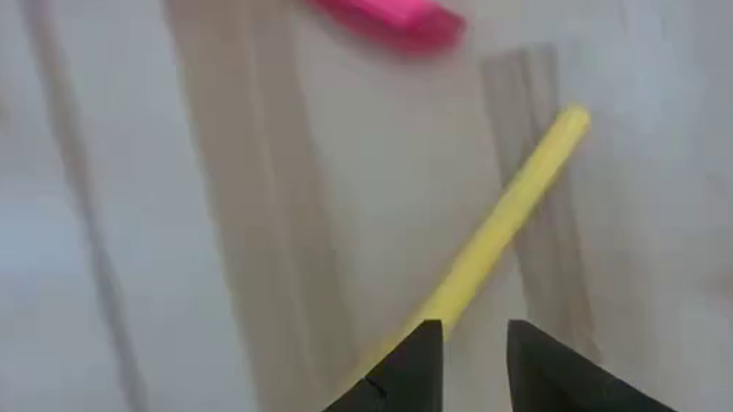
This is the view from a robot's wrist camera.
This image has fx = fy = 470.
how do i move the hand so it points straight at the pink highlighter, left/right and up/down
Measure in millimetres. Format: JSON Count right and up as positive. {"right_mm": -17, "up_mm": 71}
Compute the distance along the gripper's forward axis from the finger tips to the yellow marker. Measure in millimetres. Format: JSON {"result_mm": 31}
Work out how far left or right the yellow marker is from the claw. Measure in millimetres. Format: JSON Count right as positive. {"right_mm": -6}
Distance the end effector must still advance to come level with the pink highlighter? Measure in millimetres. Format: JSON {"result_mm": 47}
